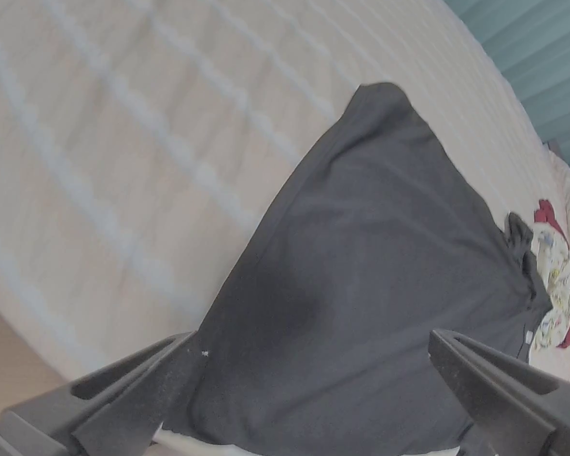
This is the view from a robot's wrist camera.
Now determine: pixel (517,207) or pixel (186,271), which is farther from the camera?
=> That's pixel (517,207).
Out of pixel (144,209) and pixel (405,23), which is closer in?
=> Pixel (144,209), I think.
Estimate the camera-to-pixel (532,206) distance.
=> About 0.506 m from the camera.
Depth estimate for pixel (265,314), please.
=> That's 0.181 m.
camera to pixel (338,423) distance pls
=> Maybe 0.185 m.
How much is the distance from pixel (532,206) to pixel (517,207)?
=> About 0.165 m, straight-line.
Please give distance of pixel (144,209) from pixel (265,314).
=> roughly 0.115 m
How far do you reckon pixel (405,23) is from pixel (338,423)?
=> About 0.700 m.
